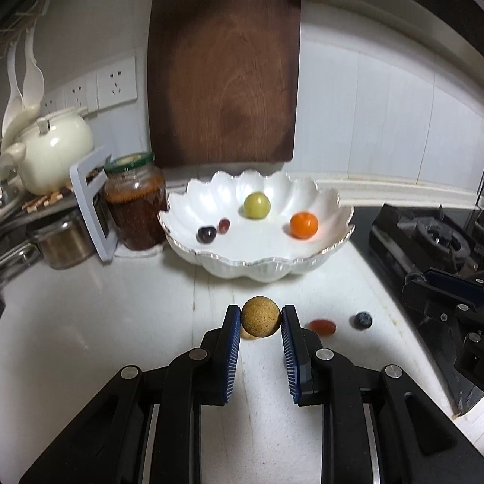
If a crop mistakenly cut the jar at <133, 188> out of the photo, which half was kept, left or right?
right
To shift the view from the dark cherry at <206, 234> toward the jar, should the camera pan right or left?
left
